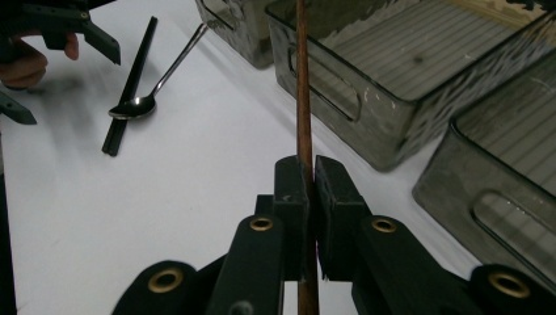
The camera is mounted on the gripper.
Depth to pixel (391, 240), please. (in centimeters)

6.3 centimeters.

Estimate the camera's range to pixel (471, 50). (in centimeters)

28.7 centimeters.

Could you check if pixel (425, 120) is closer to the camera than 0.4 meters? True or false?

True.

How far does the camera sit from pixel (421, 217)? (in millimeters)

196 millimeters.

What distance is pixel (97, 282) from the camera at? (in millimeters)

197 millimeters.

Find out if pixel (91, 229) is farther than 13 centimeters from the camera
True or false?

True.

